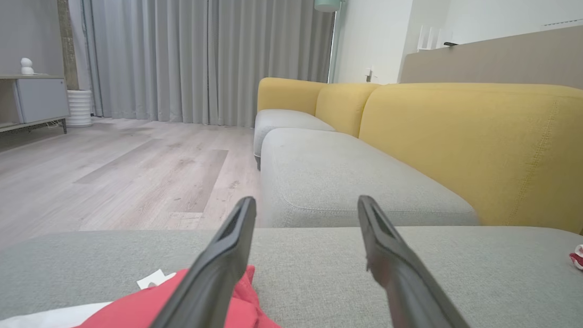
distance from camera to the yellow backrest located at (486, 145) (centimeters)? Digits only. 71
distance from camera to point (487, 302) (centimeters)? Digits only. 26
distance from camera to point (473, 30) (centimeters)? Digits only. 148
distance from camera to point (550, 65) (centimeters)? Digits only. 83
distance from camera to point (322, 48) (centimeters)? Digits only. 345
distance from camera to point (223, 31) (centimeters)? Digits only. 325
